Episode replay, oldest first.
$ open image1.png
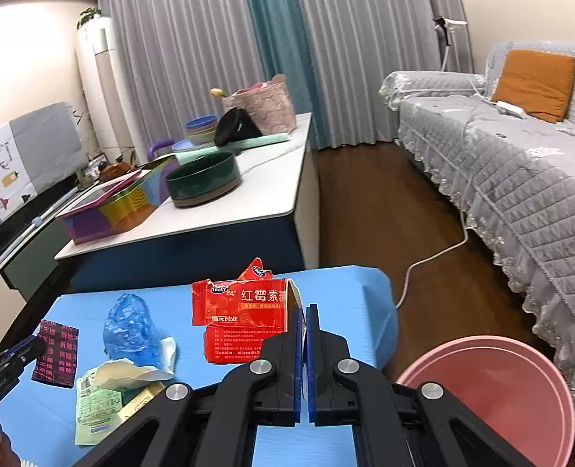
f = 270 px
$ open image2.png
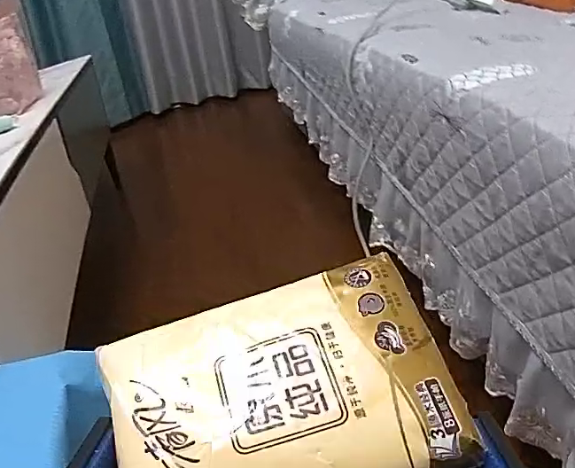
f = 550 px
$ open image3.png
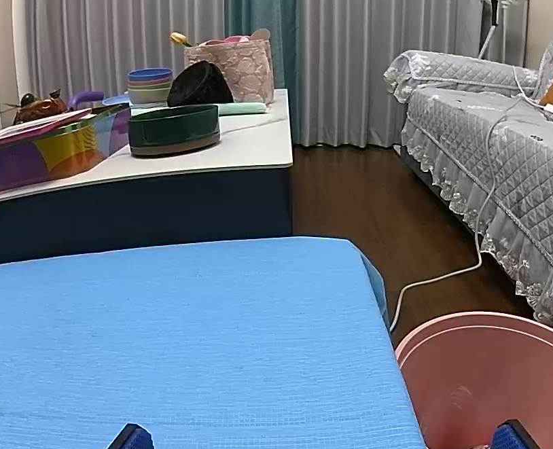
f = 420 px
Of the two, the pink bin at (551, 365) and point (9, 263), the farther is point (9, 263).
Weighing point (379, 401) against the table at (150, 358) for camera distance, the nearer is point (379, 401).
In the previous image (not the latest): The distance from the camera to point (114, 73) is 81 inches.
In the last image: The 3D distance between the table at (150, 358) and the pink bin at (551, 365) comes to 17 inches.
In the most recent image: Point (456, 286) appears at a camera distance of 40 inches.
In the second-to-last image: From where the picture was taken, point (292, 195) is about 53 inches away.
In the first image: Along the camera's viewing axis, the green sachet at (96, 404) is 9 inches out.
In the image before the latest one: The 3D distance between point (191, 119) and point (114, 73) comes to 15 inches.
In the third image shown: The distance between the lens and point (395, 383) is 12 inches.
